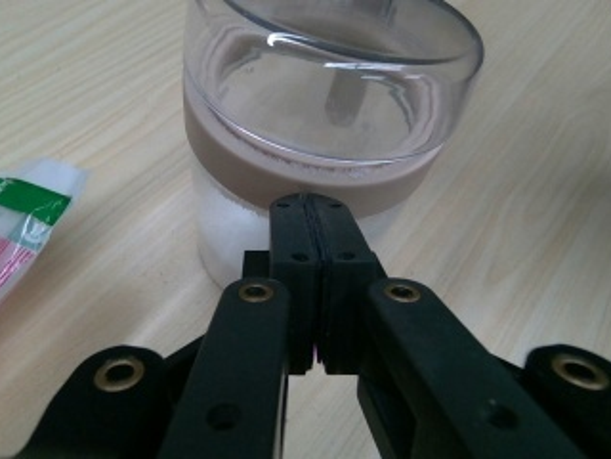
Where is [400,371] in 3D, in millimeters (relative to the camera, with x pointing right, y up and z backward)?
(14, -21, -63)

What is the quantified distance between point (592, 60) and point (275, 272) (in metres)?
0.356

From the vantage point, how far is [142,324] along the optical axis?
0.545 ft

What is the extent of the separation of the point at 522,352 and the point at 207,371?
174 mm

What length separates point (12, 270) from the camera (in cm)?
12.8

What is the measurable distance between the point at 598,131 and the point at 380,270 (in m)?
0.270

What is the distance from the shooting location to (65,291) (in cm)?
16.8

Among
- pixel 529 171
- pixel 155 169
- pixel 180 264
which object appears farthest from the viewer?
pixel 529 171

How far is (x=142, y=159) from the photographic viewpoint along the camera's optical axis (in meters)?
0.210

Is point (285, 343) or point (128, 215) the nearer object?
point (285, 343)

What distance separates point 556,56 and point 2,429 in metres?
0.401

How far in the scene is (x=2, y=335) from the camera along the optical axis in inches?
6.08

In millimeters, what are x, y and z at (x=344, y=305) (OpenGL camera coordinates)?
(8, -15, -84)

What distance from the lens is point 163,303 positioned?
0.566ft

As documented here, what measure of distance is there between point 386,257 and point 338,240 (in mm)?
117

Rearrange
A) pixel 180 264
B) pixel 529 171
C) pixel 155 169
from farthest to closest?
pixel 529 171
pixel 155 169
pixel 180 264

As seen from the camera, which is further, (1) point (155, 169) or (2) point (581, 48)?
(2) point (581, 48)

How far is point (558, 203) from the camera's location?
241 millimetres

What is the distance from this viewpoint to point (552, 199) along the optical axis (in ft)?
0.791

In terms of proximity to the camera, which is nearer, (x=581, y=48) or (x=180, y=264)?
(x=180, y=264)

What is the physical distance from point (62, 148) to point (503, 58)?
0.299 meters

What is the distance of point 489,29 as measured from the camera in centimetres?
32.8

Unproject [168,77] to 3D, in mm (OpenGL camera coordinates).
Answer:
(-83, 92, -245)
